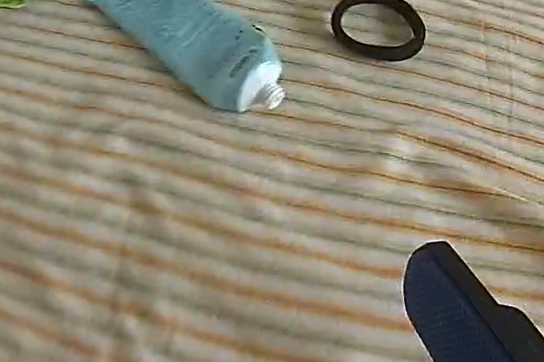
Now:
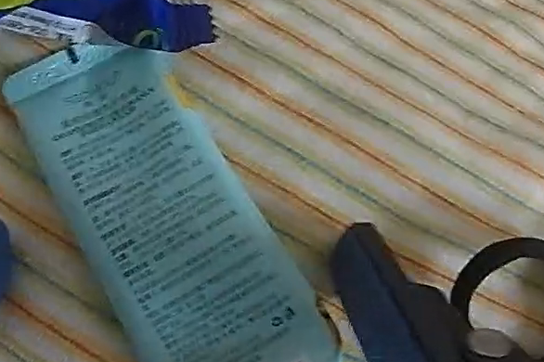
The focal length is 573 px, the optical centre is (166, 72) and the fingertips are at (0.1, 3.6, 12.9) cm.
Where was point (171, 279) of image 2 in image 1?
[187, 35]
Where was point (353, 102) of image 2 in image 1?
out of view
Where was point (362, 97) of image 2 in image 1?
out of view
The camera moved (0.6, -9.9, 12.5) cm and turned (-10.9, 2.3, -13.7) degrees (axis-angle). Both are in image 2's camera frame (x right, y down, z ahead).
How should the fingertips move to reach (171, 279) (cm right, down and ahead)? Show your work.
Same point in image 1: (187, 35)
Lens distortion: small
Without the rotation = (187, 35) rotated by (10.9, -2.3, 13.7) degrees = (186, -73)
Shift in y = -73 − 279 = -352 px
Pixels from centre = -73 − 72 = -145 px
Depth = (focal length × move down − pixels from centre × move ahead) ÷ shift = (573 × (-9.9) − (-145) × 12.5) ÷ (-352) = (-5672.7 − (-1812.5)) ÷ (-352) = -3860.2 ÷ (-352) = 11.0 cm
Right of the camera ≈ 0.1 cm
Down from the camera ≈ 4.2 cm
Offset = (right, down, depth) − fingertips = (0.1, 4.2, 11.0) − (0.1, 3.6, 12.9) = (0.0, 0.6, -1.9) cm
Between the fingers? yes
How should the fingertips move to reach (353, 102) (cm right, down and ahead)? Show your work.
Same point in image 1: out of view, so can't triangulate
Depth ≈ 13.5 cm
Right of the camera ≈ 4.6 cm
Down from the camera ≈ 0.7 cm
Offset = (right, down, depth) − fingertips = (4.6, 0.7, 13.5) − (0.1, 3.6, 12.9) = (4.5, -2.9, 0.6) cm
Between the fingers? no
